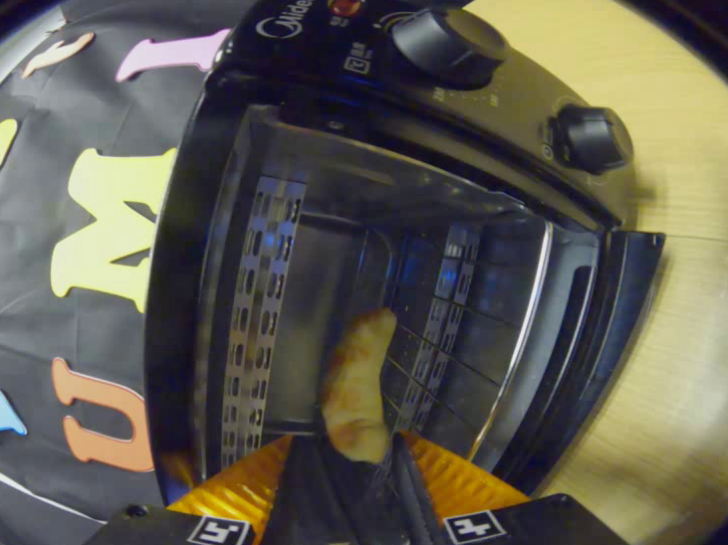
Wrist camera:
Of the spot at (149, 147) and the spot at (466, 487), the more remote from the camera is the spot at (149, 147).
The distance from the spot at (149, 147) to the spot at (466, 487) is 68.8 centimetres.
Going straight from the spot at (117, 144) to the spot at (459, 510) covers 75.0 centimetres.
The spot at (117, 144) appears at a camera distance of 44.4 centimetres.
